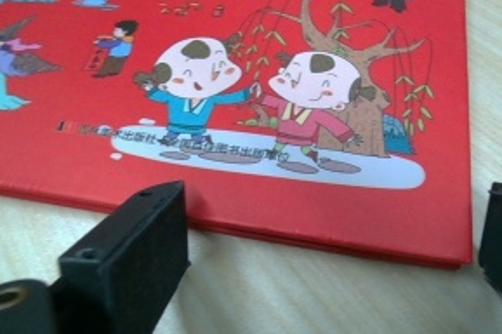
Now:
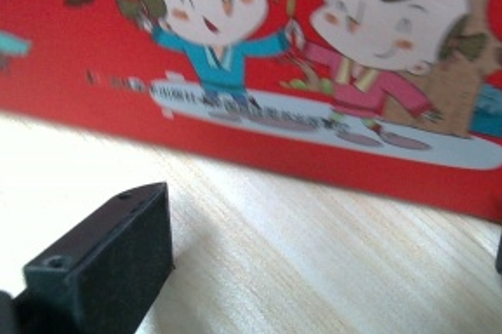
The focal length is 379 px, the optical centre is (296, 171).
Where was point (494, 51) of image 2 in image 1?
moved
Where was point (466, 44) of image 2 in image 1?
moved
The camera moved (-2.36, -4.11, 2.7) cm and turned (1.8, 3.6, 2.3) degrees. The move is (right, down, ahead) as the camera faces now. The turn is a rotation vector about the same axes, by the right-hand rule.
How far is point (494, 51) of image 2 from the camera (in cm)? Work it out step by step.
In image 1: it moved, so can't triangulate
Estimated depth ≈ 6.2 cm
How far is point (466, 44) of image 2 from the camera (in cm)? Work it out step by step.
In image 1: it moved, so can't triangulate
Estimated depth ≈ 6.2 cm
